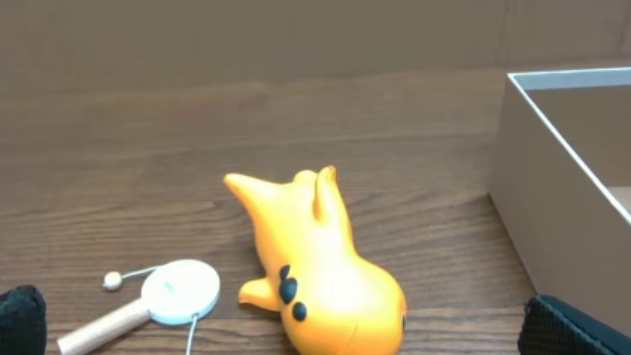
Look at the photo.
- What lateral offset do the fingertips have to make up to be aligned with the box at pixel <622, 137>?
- Right: 9.6 inches.
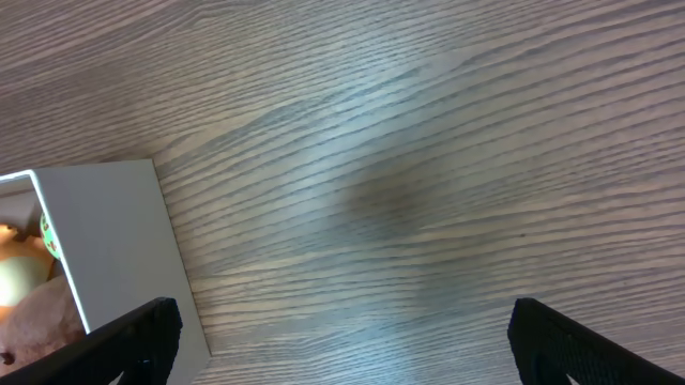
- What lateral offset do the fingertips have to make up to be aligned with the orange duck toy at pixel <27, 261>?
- Left: 9.5 inches.
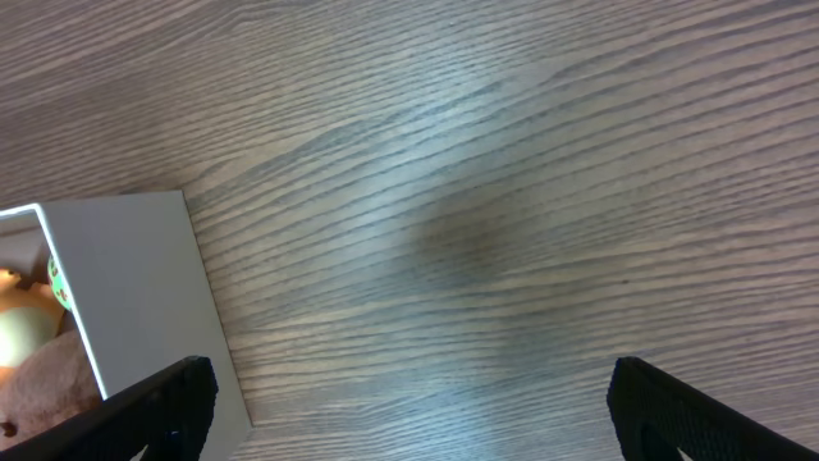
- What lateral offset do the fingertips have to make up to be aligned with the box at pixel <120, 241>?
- Left: 6.2 inches.
